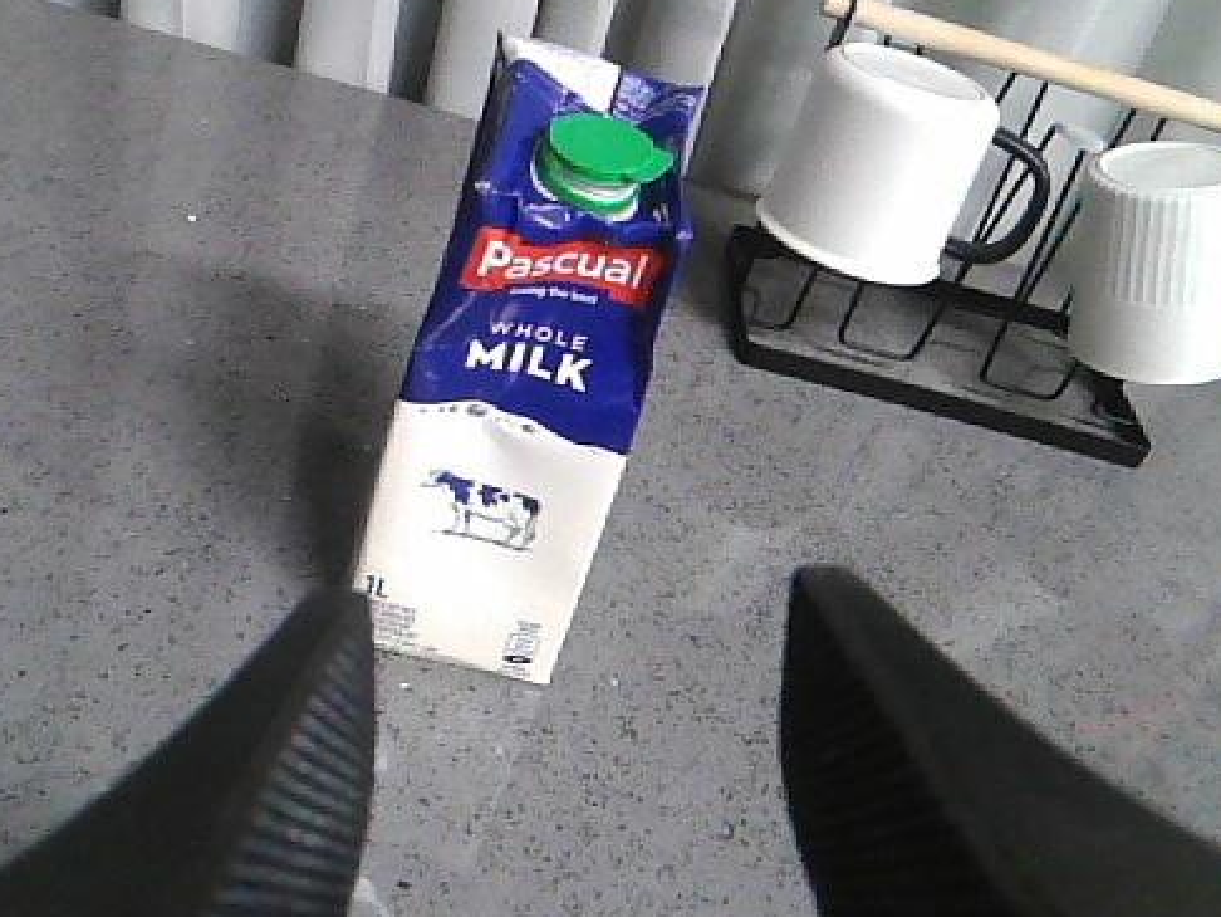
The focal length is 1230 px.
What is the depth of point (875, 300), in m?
0.721
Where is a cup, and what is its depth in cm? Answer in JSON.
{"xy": [1161, 239], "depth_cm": 57.1}
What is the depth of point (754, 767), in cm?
42.5
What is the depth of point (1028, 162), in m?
0.568
